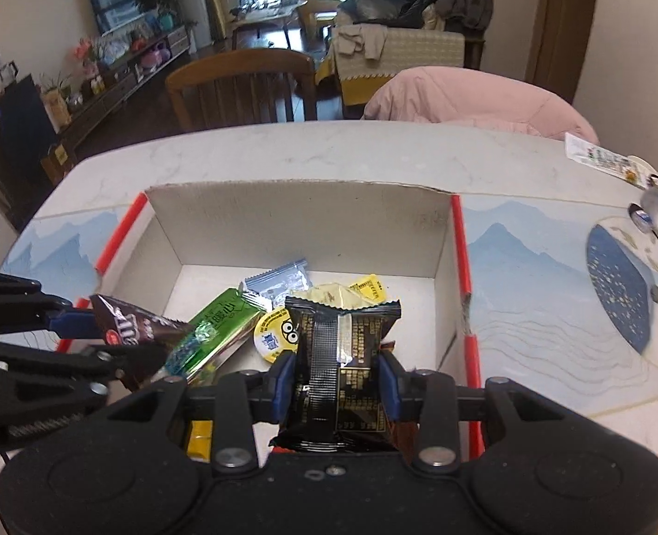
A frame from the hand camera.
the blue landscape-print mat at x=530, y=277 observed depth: 320 millimeters.
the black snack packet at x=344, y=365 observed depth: 128 millimeters.
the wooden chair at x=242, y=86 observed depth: 935 millimeters.
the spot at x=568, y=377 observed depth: 248 millimeters.
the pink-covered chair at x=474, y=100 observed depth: 590 millimeters.
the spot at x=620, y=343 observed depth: 257 millimeters.
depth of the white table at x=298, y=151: 485 millimeters.
